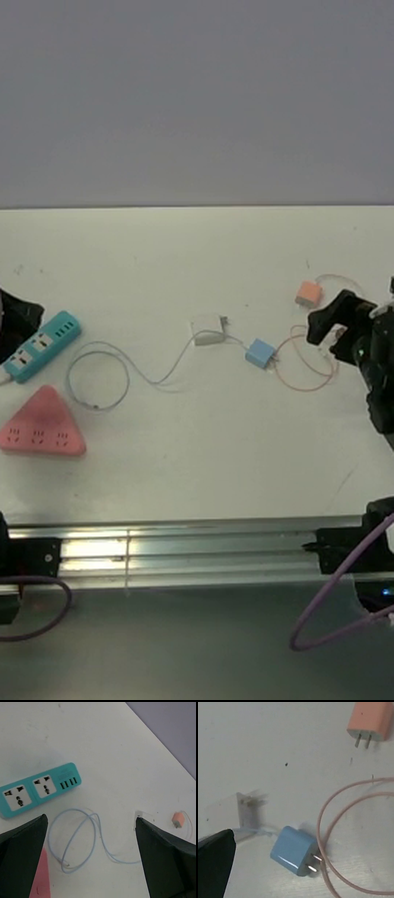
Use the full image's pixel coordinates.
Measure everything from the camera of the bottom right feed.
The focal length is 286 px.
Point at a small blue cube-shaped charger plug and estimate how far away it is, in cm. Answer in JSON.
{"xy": [296, 851], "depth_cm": 30.6}
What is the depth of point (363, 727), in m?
0.311
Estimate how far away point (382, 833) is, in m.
0.297
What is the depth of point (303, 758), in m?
0.371
